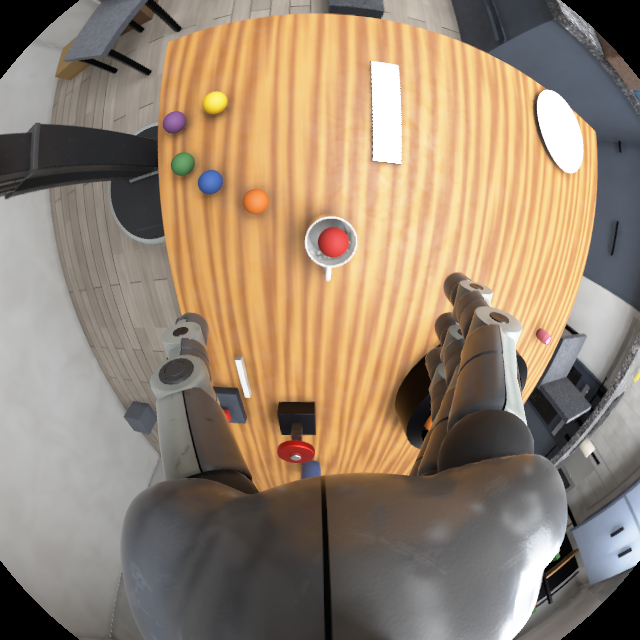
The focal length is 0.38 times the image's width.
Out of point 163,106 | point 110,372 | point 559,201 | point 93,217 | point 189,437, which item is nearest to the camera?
point 189,437

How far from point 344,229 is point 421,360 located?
40.2 centimetres

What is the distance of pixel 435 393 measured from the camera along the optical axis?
0.444 feet

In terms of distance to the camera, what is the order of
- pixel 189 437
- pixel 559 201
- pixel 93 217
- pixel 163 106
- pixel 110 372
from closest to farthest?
pixel 189 437, pixel 163 106, pixel 559 201, pixel 93 217, pixel 110 372

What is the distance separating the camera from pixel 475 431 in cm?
4.0

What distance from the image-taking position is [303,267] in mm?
495

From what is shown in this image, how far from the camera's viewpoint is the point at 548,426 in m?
1.388

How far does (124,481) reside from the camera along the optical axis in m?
1.549

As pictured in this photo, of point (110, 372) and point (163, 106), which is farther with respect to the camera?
point (110, 372)

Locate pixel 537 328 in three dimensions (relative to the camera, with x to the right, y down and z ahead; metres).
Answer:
(0.754, 0.029, 0.596)

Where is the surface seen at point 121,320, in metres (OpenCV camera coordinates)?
(-1.479, 0.004, 1.372)

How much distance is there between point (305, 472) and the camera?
0.821 metres

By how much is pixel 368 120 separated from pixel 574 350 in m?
2.077

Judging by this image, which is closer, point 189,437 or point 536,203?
point 189,437

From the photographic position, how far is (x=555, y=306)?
55.5 cm

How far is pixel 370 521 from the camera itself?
0.072 feet

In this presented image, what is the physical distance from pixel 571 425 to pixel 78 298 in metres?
4.288

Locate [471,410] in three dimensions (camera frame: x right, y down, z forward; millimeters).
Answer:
(37, 22, 48)

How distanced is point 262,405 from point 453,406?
2.351 feet

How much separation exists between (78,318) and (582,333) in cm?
426.6

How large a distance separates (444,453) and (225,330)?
1.911 ft

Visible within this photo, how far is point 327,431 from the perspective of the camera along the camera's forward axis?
2.525 feet

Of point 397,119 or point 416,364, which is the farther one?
point 416,364
